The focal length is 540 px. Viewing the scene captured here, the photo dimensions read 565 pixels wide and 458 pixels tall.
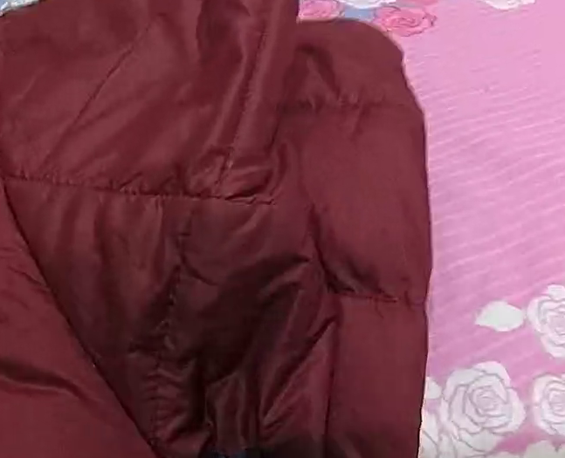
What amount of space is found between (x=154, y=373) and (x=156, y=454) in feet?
0.063

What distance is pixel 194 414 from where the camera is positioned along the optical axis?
0.388 ft

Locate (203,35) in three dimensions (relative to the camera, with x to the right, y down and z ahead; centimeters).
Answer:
(-2.3, -6.2, 16.2)

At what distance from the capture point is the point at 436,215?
0.599ft

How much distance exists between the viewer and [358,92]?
15.9 centimetres

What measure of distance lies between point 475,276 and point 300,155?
0.066 m

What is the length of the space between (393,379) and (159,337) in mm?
54

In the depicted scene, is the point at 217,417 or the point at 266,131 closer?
the point at 217,417

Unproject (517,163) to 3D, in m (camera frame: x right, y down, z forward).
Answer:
(0.089, -0.028, 0.192)

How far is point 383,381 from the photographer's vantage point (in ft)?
0.370

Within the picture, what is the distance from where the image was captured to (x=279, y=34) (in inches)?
6.21

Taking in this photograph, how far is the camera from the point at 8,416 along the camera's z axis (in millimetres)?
109

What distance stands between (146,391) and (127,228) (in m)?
0.039

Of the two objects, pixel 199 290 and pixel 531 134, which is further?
pixel 531 134

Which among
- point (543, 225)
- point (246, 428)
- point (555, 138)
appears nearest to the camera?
point (246, 428)

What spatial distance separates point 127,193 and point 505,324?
0.110 m

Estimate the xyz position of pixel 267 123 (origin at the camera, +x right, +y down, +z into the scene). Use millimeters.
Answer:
(-4, -28, 141)

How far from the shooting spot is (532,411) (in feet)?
0.416

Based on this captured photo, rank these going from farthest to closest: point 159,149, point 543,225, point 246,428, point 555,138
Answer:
1. point 555,138
2. point 543,225
3. point 159,149
4. point 246,428

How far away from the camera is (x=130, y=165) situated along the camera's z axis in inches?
5.27

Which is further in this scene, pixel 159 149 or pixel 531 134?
pixel 531 134

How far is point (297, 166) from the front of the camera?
140 millimetres

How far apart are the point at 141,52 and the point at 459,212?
0.116 m
